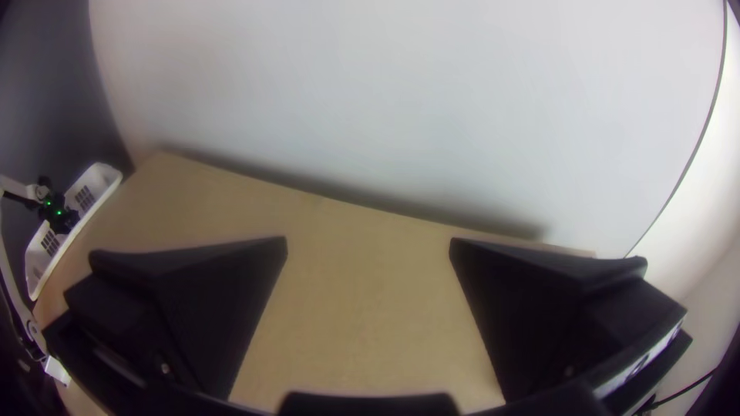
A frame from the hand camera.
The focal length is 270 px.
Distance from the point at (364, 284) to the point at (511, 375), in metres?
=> It comes to 0.343 metres.
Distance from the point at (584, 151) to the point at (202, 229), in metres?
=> It comes to 0.778 metres.
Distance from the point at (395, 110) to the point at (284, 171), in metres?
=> It comes to 0.356 metres.
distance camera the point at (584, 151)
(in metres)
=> 0.403 metres, roughly.
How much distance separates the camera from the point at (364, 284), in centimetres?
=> Roughly 37.8 centimetres from the viewpoint.
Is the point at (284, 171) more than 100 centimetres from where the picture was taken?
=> No.
